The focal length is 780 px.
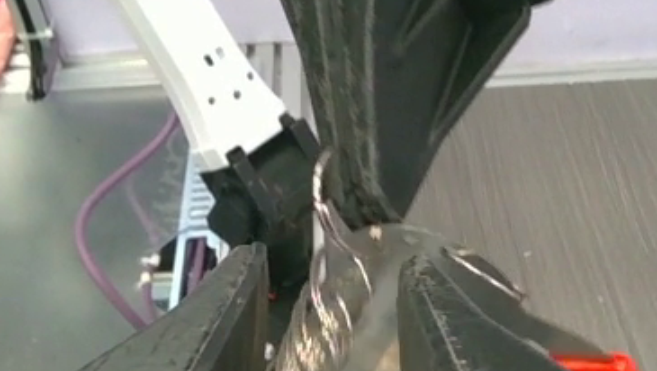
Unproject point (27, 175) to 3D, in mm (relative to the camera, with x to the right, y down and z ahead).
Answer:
(-285, -9, 743)

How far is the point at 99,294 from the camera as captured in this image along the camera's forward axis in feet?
2.10

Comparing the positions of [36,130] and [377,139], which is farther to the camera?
[36,130]

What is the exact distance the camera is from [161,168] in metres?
0.74

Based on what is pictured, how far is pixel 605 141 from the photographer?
0.74 metres

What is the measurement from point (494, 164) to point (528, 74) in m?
0.15

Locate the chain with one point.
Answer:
[335, 339]

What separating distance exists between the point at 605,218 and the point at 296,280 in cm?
27.6

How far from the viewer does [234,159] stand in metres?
0.52

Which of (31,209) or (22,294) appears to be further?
(31,209)

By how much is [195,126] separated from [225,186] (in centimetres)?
4.6

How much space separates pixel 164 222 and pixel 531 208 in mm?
324

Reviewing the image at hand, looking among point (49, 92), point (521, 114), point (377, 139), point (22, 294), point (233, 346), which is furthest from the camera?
point (49, 92)

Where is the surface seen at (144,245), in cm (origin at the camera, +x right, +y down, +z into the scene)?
(-15.8, 5.2, 67.6)

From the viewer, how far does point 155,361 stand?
0.302ft

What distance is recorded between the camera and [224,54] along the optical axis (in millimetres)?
525

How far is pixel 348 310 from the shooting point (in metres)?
0.17

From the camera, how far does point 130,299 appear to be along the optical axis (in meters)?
0.64
